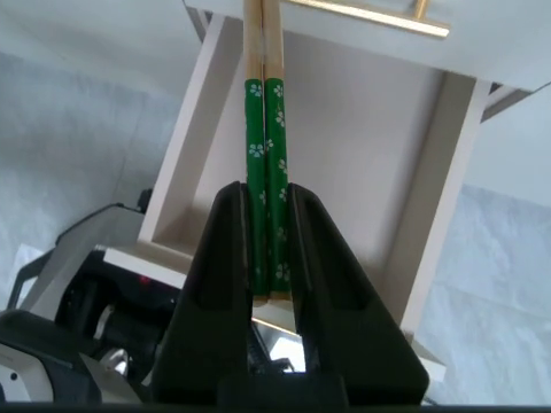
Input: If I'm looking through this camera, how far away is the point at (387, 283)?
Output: roughly 58.4 cm
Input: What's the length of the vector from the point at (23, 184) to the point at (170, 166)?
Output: roughly 83.1 cm
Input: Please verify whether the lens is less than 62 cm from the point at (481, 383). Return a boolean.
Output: false
